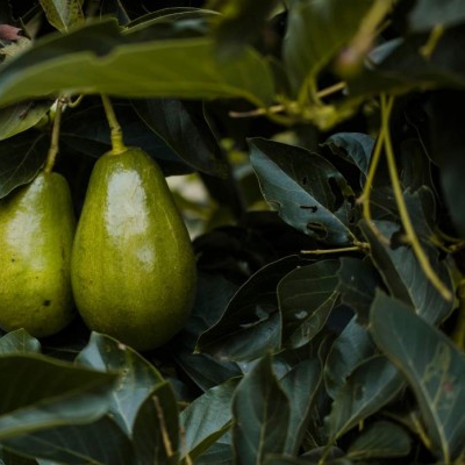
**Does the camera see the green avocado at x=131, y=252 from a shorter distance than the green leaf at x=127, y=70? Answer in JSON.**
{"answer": false}

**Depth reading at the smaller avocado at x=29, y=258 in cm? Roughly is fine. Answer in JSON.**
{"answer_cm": 86}

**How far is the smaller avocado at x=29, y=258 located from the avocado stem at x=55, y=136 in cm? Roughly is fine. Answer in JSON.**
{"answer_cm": 9}

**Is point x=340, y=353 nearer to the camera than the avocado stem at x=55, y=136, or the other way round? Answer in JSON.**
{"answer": "point x=340, y=353"}

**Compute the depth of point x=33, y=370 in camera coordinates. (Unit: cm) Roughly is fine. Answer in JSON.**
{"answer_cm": 63}

